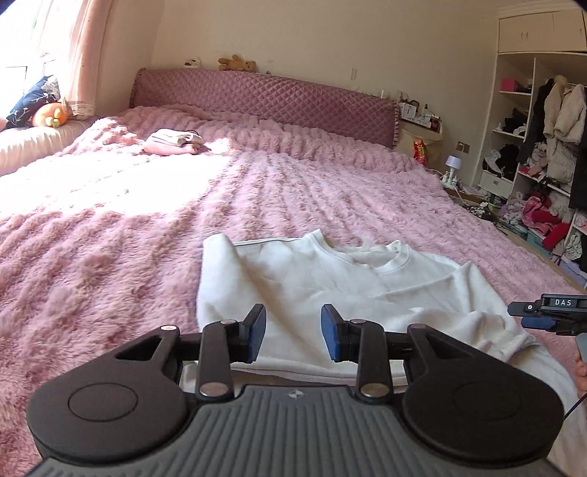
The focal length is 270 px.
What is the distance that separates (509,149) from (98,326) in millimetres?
3225

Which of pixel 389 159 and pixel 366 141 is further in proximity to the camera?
pixel 366 141

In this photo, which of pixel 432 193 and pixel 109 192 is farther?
pixel 432 193

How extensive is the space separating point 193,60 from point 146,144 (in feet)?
4.107

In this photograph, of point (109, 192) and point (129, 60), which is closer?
point (109, 192)

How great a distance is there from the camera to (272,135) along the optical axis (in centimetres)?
143.7

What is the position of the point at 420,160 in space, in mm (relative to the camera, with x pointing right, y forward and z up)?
(908, 1761, 613)

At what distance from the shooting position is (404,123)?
1.892 metres

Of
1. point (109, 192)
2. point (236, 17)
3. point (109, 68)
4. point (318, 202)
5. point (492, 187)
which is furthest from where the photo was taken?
point (492, 187)

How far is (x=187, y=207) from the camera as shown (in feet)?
1.723

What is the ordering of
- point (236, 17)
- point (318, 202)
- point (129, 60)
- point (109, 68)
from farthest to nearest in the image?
point (236, 17), point (129, 60), point (109, 68), point (318, 202)

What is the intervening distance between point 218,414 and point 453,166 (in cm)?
176.5

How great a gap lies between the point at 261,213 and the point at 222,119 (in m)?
1.385

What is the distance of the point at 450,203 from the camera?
104.1 cm

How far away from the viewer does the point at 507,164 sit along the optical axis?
2.006 m

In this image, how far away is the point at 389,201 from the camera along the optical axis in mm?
824

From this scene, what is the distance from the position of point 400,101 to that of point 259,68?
1206 millimetres

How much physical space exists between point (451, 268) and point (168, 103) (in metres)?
1.956

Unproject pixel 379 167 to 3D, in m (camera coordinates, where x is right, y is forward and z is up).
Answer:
(0.496, 1.490, 0.452)

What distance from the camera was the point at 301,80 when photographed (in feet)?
6.090

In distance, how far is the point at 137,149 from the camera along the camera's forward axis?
1013 millimetres

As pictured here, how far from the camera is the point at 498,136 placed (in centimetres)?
213.0

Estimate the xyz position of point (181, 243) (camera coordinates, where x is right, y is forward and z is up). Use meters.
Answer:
(-0.169, 0.386, 0.002)
